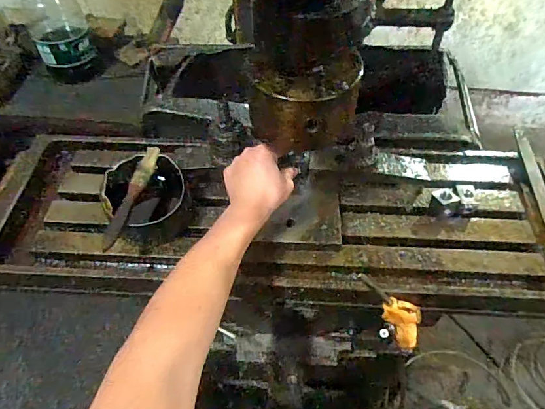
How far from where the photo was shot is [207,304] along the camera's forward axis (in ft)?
1.155

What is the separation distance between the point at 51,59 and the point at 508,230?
4.571ft

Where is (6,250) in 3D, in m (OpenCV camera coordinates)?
(-0.360, 0.063, 0.560)

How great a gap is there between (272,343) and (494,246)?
34.5cm

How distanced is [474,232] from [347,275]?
18.5 cm

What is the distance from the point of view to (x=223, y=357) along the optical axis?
0.606 meters

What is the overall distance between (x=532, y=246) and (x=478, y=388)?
0.772m

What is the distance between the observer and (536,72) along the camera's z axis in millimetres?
1713

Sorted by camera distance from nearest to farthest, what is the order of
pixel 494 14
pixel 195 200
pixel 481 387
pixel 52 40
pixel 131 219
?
pixel 131 219
pixel 195 200
pixel 481 387
pixel 52 40
pixel 494 14

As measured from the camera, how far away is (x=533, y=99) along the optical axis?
1.812m

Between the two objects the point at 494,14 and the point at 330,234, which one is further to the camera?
the point at 494,14

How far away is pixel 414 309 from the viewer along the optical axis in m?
0.497

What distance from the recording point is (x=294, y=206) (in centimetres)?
54.4

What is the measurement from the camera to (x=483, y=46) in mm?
1665

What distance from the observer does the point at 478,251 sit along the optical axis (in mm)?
526

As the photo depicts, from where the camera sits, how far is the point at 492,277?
1.668 feet

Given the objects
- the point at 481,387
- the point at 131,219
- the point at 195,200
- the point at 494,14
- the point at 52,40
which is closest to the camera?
the point at 131,219

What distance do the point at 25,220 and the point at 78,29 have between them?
1045 millimetres

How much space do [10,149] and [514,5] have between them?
67.37 inches

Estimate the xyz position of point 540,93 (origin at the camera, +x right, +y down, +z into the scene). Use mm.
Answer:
(1191, -491, 1788)

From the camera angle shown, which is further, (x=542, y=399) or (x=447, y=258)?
(x=542, y=399)

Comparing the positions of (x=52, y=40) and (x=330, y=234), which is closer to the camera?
(x=330, y=234)

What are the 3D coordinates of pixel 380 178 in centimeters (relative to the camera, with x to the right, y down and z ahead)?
(15.3, -3.7, 57.7)
